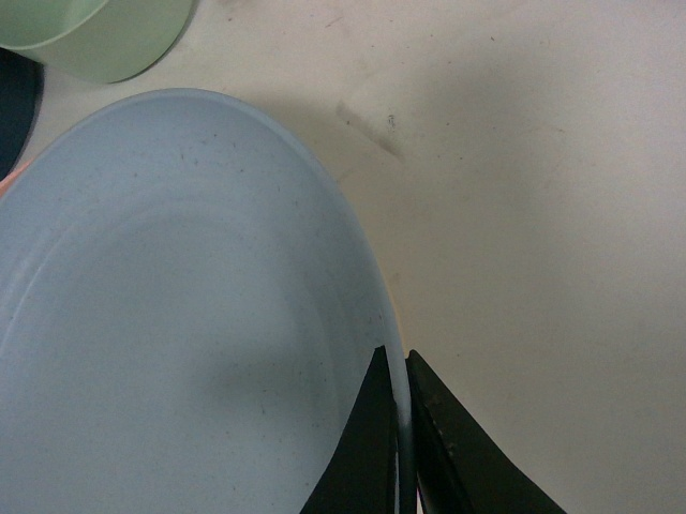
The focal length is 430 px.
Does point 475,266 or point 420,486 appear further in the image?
point 475,266

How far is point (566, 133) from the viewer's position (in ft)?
0.530

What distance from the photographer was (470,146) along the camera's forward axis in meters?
0.172

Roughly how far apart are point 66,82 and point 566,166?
28.1 cm

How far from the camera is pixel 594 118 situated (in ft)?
0.523

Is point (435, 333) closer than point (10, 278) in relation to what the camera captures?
Yes

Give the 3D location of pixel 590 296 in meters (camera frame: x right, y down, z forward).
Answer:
(0.087, 0.012, 0.149)

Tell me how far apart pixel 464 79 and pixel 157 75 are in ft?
0.547

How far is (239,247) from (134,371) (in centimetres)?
6.1

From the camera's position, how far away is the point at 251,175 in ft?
0.461

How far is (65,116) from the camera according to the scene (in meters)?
0.251

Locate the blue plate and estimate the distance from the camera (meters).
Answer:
[181, 299], 0.153 meters

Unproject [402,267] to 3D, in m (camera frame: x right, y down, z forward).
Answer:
(0.023, 0.002, 0.169)

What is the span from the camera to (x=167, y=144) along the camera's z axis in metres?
0.155

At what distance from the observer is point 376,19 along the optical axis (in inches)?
7.83

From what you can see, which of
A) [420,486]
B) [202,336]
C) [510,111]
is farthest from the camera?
[510,111]

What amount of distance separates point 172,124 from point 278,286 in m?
0.070

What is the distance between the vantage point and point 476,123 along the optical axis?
0.173 meters
